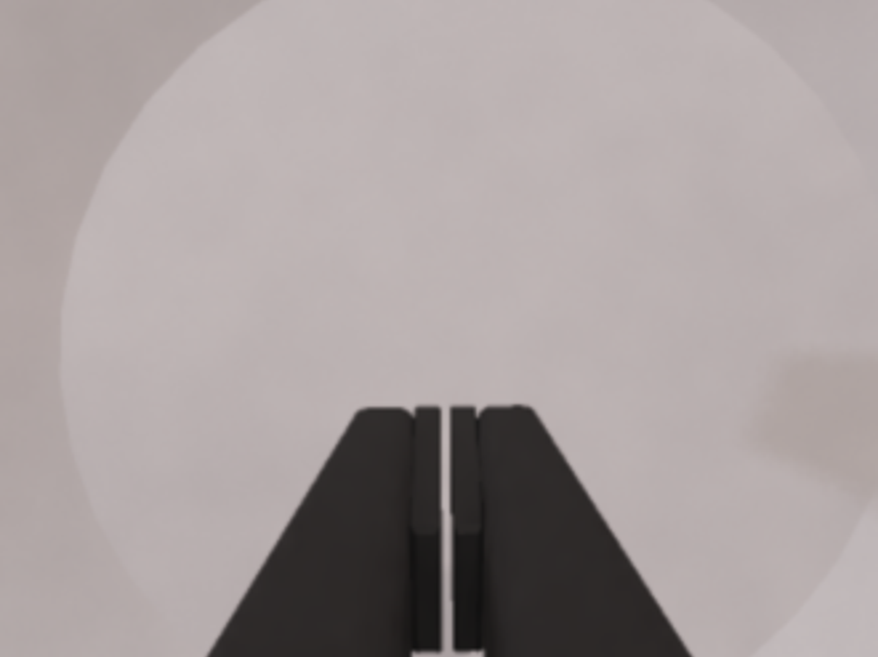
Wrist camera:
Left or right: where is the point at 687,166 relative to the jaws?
Right for the point at 687,166.

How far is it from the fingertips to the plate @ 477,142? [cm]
About 4.1 cm from the plate @ 477,142.

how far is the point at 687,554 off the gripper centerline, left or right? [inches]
Best guess: 1.2 in to the right.

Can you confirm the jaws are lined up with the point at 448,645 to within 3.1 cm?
no

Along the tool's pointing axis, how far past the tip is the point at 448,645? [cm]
Around 2.2 cm forward.

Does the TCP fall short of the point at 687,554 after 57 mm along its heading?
no

